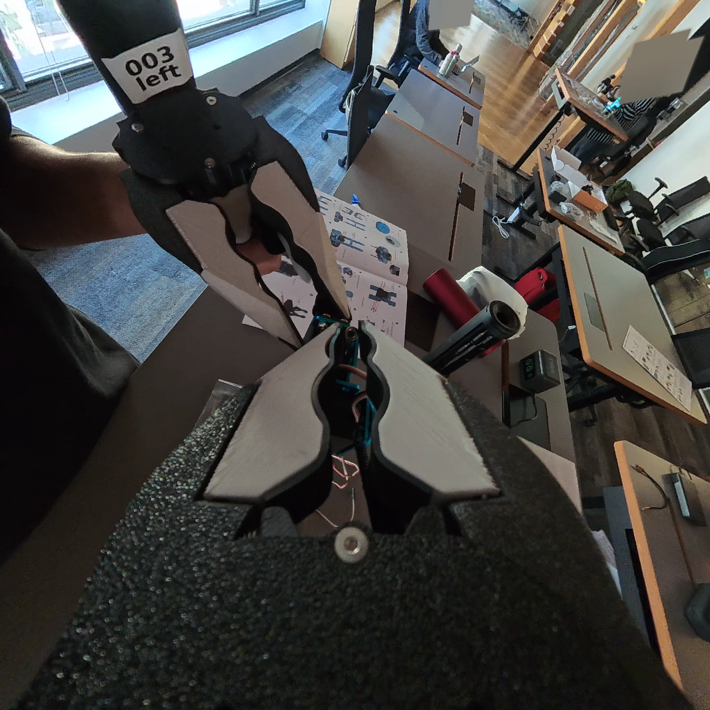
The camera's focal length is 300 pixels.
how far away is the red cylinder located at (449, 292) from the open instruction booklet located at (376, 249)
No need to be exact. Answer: about 19 centimeters
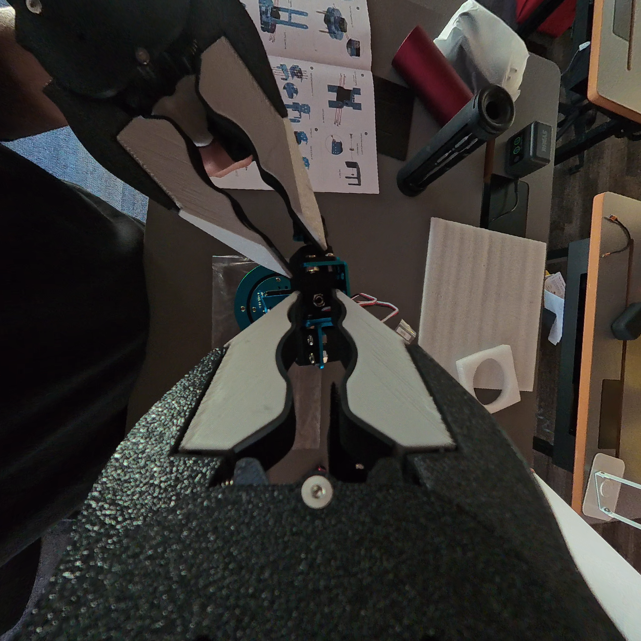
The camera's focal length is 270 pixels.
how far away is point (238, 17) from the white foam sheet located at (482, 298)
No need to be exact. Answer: about 55 centimeters
